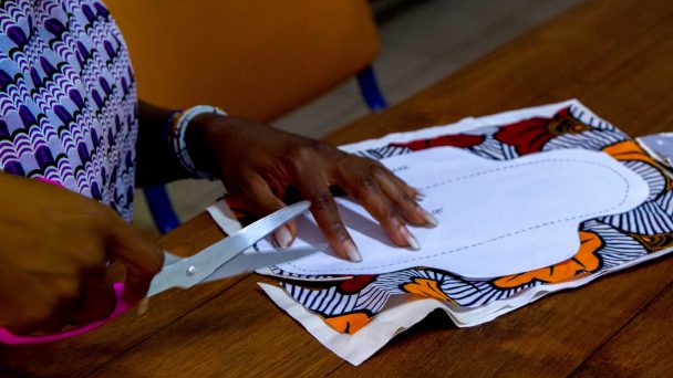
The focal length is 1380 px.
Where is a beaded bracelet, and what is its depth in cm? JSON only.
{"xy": [180, 137], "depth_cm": 109.6}
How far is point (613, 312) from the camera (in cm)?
88.9
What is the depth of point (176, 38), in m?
1.269
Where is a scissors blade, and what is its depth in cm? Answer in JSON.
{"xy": [220, 251], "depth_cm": 87.1}
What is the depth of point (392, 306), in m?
0.894
